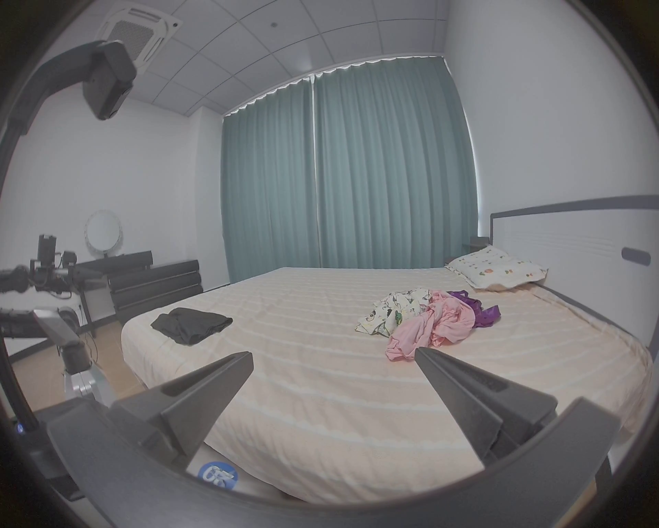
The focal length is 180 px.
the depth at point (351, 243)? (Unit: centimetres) 191.7
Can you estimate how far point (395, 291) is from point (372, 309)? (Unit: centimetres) 26.3
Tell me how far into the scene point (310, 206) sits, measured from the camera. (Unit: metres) 2.013
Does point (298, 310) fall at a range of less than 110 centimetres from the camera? Yes.
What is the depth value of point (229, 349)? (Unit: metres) 0.453
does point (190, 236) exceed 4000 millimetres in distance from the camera No.
